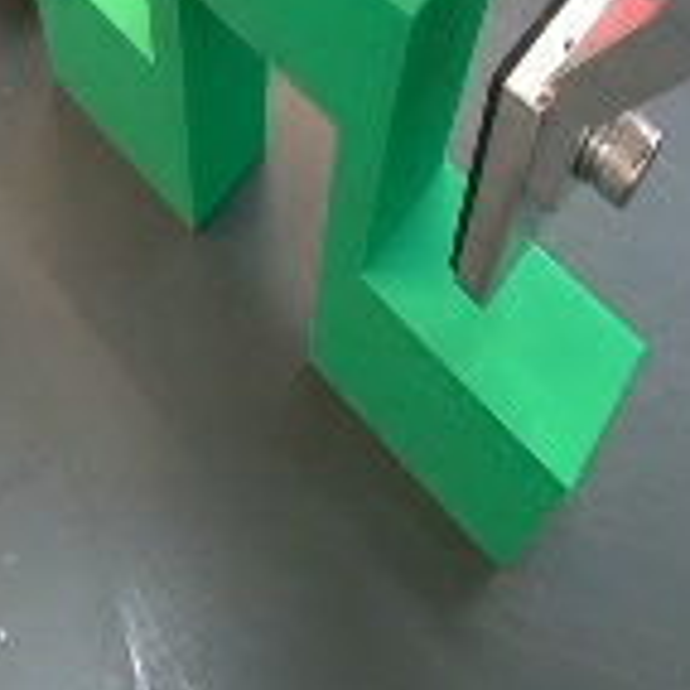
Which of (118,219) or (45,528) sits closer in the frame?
(45,528)

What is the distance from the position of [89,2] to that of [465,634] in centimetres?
14.4

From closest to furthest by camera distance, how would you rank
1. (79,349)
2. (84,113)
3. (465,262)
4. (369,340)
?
(465,262), (369,340), (79,349), (84,113)

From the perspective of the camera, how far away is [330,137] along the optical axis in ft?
0.724

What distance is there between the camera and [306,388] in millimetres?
194

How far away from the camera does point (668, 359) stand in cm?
20.9

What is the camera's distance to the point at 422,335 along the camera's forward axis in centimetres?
15.2

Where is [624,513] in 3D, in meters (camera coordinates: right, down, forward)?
(0.067, 0.030, 0.193)

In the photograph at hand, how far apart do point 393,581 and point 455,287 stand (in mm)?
57

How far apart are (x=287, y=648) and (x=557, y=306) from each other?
3.20 inches

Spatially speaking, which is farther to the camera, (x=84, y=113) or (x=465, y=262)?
(x=84, y=113)

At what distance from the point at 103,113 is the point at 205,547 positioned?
0.095 meters

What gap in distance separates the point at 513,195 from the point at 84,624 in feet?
0.385

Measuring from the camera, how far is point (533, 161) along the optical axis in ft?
0.373

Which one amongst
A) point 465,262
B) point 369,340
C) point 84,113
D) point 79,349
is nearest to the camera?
point 465,262

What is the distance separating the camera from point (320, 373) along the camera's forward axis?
0.195 m

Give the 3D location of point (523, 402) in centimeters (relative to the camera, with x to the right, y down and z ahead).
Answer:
(3.4, 0.8, 14.9)

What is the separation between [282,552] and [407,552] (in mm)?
30

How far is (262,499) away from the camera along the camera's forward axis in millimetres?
183

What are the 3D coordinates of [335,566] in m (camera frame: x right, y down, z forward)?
(-0.003, 0.038, 0.180)

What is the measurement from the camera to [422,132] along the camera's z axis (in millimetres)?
139

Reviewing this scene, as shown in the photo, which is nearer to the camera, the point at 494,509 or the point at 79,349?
the point at 494,509

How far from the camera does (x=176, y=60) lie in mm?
162
